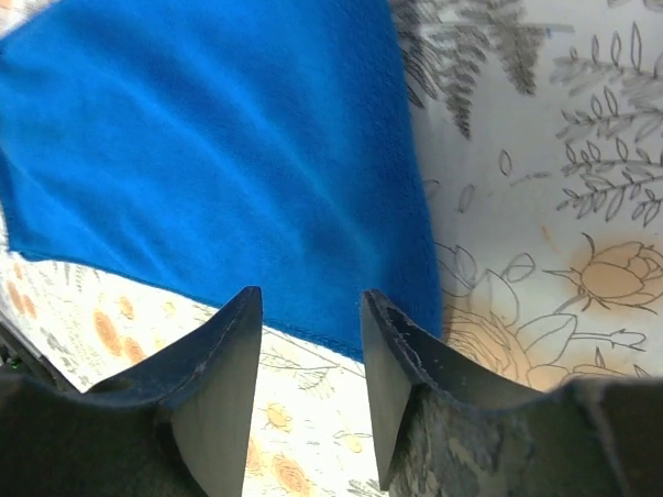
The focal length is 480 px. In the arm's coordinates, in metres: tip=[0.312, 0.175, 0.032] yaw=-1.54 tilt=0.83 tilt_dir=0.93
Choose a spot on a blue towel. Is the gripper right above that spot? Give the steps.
Blue towel: at (187, 103)
Going straight down, the gripper lands at: (356, 267)
Gap right in the picture: about -0.080 m
Gap up in the picture: about 0.049 m
Picture right, in the arm's axes = (cos(yaw), sin(yaw)) = (cos(-1.54), sin(-1.54)) = (0.031, -1.000)
Picture up, in the arm's axes = (-sin(yaw), cos(yaw)) = (1.000, 0.031)
Move = gap right * picture right + gap up * picture up = -0.080 * (0.031, -1.000) + 0.049 * (1.000, 0.031) = (0.047, 0.082) m
New position = tip + move = (0.312, 0.175) + (0.047, 0.082) = (0.359, 0.257) m
Length of the move = sqrt(0.047^2 + 0.082^2) = 0.095 m
Lined up (within 0.02 m)? 0.095 >= 0.02, so no
